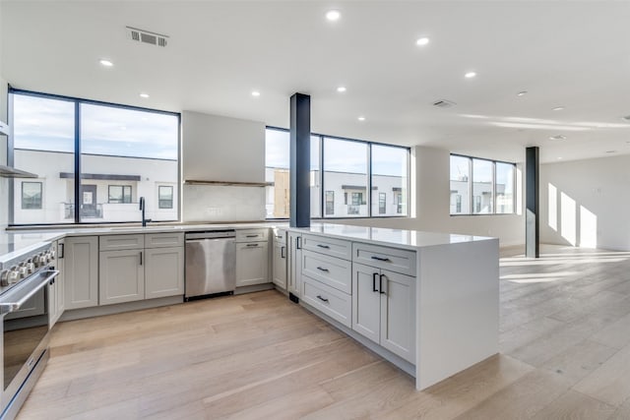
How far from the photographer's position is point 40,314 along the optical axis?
6.57 ft

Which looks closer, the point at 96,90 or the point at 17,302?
the point at 17,302

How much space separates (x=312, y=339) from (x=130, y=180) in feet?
11.4

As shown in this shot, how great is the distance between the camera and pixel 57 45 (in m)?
2.69

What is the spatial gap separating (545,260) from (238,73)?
24.1 ft

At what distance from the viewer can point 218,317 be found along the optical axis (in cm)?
327

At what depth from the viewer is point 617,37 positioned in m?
2.50

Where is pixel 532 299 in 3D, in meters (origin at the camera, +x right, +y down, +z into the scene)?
(2.76, 1.14, 3.75)

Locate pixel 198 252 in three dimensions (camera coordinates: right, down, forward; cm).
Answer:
(-151, 55, 382)

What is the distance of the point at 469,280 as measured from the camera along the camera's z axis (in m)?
2.23

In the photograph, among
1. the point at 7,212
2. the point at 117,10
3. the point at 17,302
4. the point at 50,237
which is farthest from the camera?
the point at 7,212

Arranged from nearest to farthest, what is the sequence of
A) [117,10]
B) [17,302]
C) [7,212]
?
[17,302] → [117,10] → [7,212]

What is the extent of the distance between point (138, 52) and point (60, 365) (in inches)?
109

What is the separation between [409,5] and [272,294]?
11.7ft

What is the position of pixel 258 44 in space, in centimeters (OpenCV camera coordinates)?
(-51, -150, 268)

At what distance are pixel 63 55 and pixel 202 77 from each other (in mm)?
1260

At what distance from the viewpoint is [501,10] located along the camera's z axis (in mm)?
2168

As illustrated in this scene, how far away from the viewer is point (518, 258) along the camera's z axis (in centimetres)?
687

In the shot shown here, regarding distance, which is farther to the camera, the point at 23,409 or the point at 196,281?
the point at 196,281

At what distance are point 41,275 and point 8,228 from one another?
7.31 ft

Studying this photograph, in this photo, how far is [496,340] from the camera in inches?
95.2

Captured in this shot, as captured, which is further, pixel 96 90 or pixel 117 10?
pixel 96 90

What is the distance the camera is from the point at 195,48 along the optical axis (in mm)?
2744
